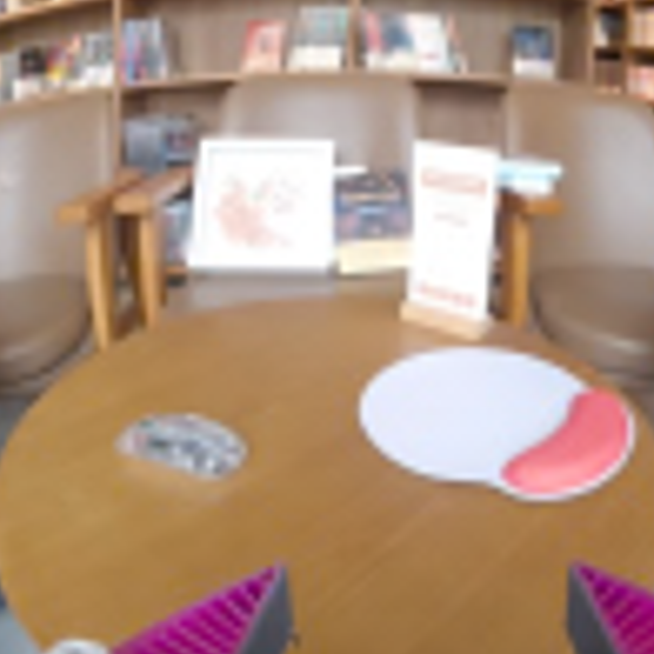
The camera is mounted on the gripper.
### Locate the round wooden table and estimate the distance from the camera (cm). (Use 'none' if it's out of view.)
(x=357, y=577), 36 centimeters

### Compute the depth of the spot at (x=223, y=630) in camera coordinates. Reply in plain English.
12 centimeters or so.

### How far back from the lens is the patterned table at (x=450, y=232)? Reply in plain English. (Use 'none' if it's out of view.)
none

